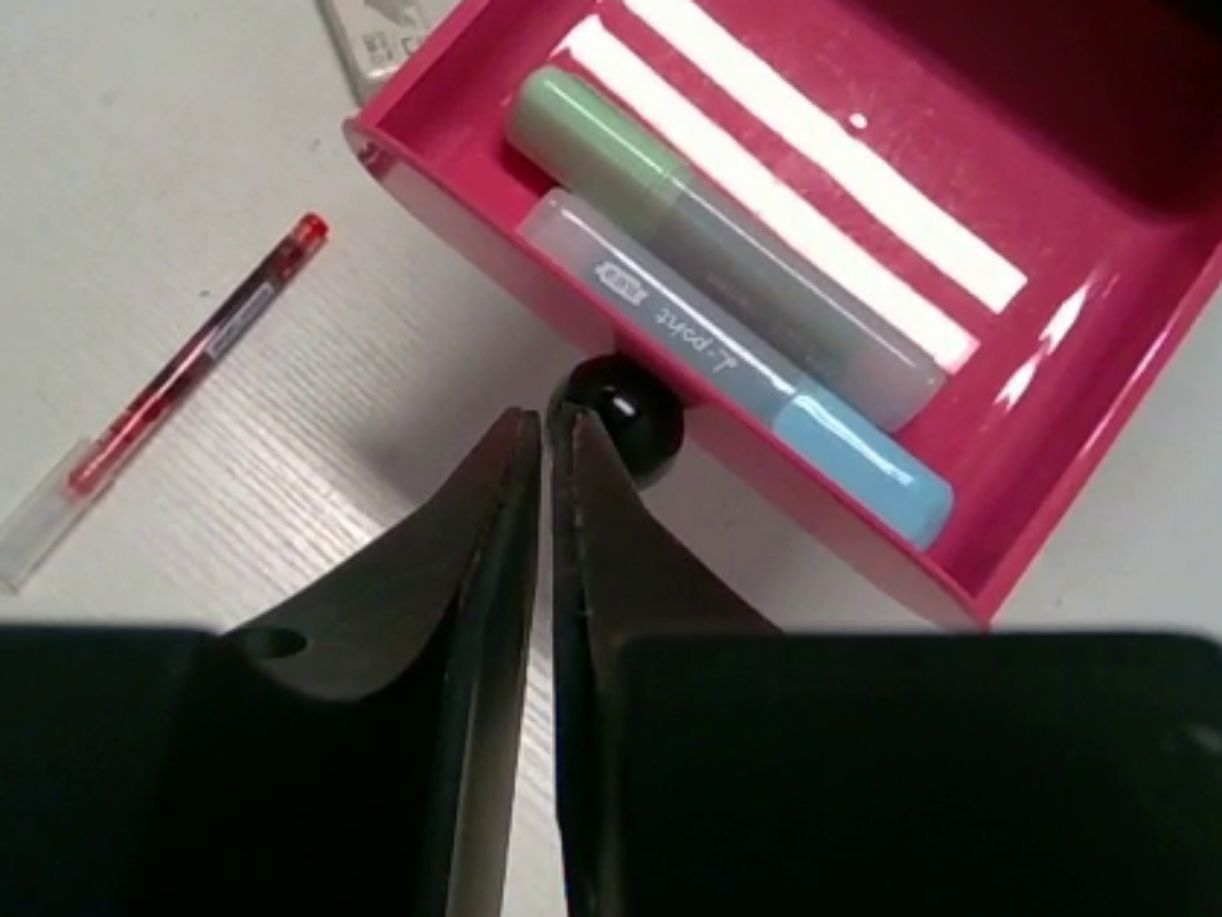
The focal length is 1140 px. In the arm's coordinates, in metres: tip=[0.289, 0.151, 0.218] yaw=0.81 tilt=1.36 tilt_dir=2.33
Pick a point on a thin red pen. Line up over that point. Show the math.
Thin red pen: at (82, 475)
Where the gripper would land: (434, 680)
Offset right in the image ≈ -0.105 m
Offset up in the image ≈ 0.052 m
Image right, in the arm's axes = (cos(yaw), sin(yaw)) = (cos(0.81), sin(0.81)) = (0.689, 0.724)
Image up, in the arm's axes = (-sin(yaw), cos(yaw)) = (-0.724, 0.689)
Move = offset right × image right + offset up × image up = -0.105 × (0.689, 0.724) + 0.052 × (-0.724, 0.689) = (-0.110, -0.040) m
Goal = tip + move = (0.289, 0.151) + (-0.110, -0.040) = (0.179, 0.111) m
Distance to move = √((-0.110)² + (-0.040)²) = 0.117 m
Lined up to begin with (within 0.02 m)? 0.117 ≥ 0.02, so no
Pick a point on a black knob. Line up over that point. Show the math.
Black knob: at (644, 417)
Where the gripper would land: (434, 680)
Offset right in the image ≈ 0.033 m
Offset up in the image ≈ 0.037 m
Image right, in the arm's axes = (cos(yaw), sin(yaw)) = (cos(0.81), sin(0.81)) = (0.689, 0.724)
Image up, in the arm's axes = (-sin(yaw), cos(yaw)) = (-0.724, 0.689)
Move = offset right × image right + offset up × image up = 0.033 × (0.689, 0.724) + 0.037 × (-0.724, 0.689) = (-0.004, 0.049) m
Goal = tip + move = (0.289, 0.151) + (-0.004, 0.049) = (0.285, 0.200) m
Distance to move = √((-0.004)² + 0.049²) = 0.049 m
Lined up to begin with (within 0.02 m)? 0.049 ≥ 0.02, so no
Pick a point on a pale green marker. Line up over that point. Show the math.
Pale green marker: at (568, 126)
Where the gripper would land: (434, 680)
Offset right in the image ≈ 0.015 m
Offset up in the image ≈ 0.105 m
Image right, in the arm's axes = (cos(yaw), sin(yaw)) = (cos(0.81), sin(0.81)) = (0.689, 0.724)
Image up, in the arm's axes = (-sin(yaw), cos(yaw)) = (-0.724, 0.689)
Move = offset right × image right + offset up × image up = 0.015 × (0.689, 0.724) + 0.105 × (-0.724, 0.689) = (-0.066, 0.083) m
Goal = tip + move = (0.289, 0.151) + (-0.066, 0.083) = (0.223, 0.234) m
Distance to move = √((-0.066)² + 0.083²) = 0.106 m
Lined up to begin with (within 0.02 m)? 0.106 ≥ 0.02, so no
